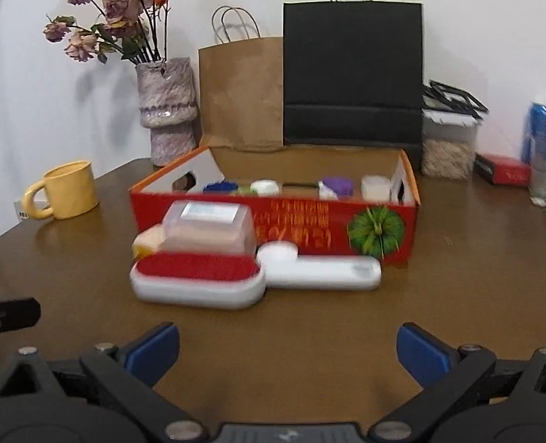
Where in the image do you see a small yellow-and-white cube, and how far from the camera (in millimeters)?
[148,241], 368 millimeters

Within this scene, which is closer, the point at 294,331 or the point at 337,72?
the point at 294,331

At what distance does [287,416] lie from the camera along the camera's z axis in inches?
8.00

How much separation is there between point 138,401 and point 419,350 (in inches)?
3.63

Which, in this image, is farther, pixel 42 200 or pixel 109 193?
pixel 42 200

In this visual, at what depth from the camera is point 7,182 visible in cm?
117.1

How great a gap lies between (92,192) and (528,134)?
2.797 feet

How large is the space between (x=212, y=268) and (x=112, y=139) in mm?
783

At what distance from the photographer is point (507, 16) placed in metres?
0.513

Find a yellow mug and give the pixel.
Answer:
[64,189]

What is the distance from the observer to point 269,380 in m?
0.232

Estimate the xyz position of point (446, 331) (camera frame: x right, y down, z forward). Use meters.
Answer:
(0.142, 0.090, 0.258)

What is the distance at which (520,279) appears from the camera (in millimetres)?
311

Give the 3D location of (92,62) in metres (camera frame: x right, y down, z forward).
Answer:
(-0.513, -0.455, 0.845)

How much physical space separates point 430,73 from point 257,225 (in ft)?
1.699

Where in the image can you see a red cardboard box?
[318, 227]

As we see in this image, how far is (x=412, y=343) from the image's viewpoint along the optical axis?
116mm

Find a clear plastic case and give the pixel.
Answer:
(208, 229)

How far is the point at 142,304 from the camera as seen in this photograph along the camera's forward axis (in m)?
0.321

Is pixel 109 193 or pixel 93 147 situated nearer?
pixel 109 193

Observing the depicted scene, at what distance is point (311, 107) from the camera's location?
24.75 inches
